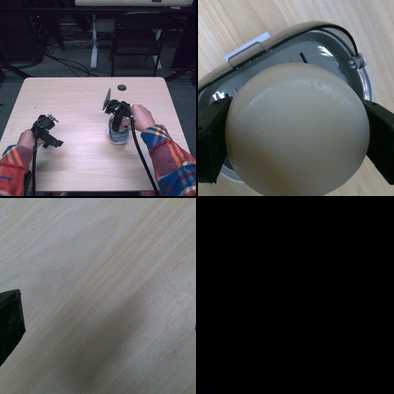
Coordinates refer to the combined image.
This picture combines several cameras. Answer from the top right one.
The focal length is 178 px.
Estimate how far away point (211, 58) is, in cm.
15.7
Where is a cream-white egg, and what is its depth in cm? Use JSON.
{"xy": [296, 135], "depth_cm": 7.4}
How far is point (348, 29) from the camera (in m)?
0.158
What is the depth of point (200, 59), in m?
0.156
